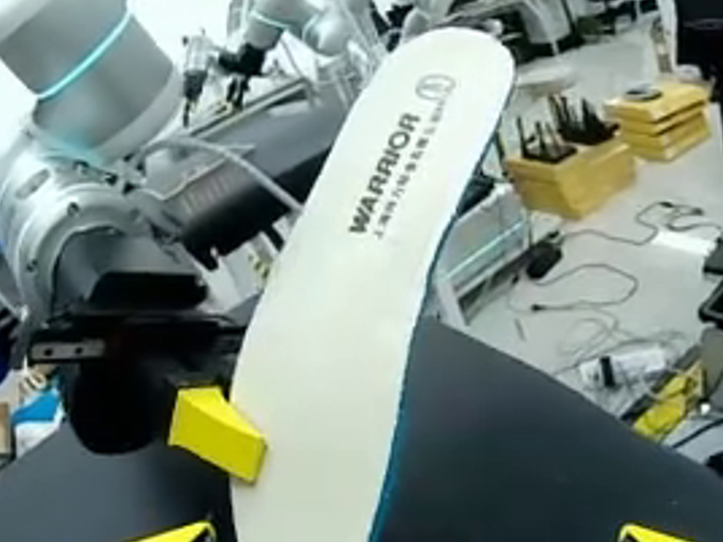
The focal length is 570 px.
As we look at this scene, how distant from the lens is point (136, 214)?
0.35 meters

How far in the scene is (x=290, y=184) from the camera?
1.29 m

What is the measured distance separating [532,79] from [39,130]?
2892 millimetres

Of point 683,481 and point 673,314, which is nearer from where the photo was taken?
point 683,481

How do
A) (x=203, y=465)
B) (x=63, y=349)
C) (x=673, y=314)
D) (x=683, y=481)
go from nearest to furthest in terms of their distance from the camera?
1. (x=63, y=349)
2. (x=683, y=481)
3. (x=203, y=465)
4. (x=673, y=314)

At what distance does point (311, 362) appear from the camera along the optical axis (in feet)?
0.67

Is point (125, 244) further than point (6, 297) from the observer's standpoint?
No

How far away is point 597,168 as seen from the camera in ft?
7.19

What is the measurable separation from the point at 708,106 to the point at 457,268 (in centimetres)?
203.0

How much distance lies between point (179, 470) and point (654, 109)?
8.340ft

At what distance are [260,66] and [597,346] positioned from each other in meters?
1.21

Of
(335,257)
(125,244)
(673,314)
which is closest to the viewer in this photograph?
(335,257)

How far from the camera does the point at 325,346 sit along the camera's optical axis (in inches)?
7.99

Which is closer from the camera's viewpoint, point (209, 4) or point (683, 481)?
point (683, 481)

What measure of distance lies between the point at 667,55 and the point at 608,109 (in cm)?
156.1

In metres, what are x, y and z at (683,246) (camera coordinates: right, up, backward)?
(1.116, 0.109, -1.768)

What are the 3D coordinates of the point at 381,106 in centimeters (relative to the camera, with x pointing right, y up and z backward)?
(0.7, 6.8, -22.8)

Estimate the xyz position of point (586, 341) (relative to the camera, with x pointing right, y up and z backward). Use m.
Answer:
(0.654, -0.197, -1.563)

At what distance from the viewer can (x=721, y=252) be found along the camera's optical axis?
1.60m

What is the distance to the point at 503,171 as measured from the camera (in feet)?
7.74

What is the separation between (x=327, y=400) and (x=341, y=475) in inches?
1.06

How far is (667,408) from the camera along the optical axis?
1.16 meters

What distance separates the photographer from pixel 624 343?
58.25 inches
